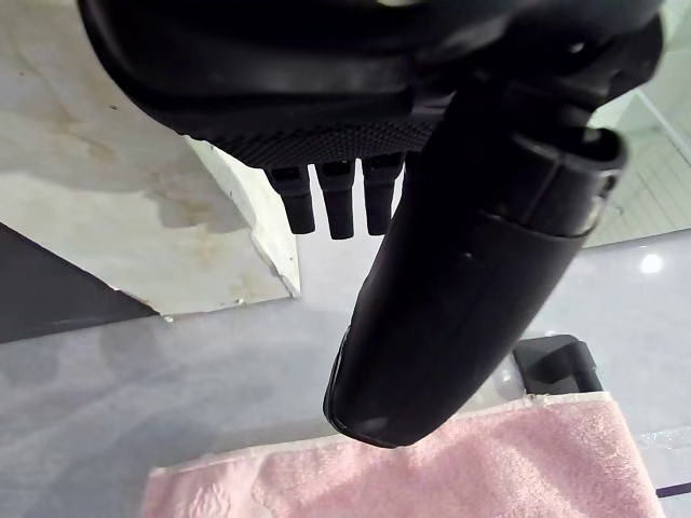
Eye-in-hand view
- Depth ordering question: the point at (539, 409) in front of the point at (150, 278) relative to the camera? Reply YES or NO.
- YES
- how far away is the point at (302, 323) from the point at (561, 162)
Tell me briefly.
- Estimated: 0.317 meters.
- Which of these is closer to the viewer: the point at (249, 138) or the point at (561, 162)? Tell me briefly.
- The closer one is the point at (561, 162).
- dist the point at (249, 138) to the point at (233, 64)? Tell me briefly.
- approx 0.019 meters
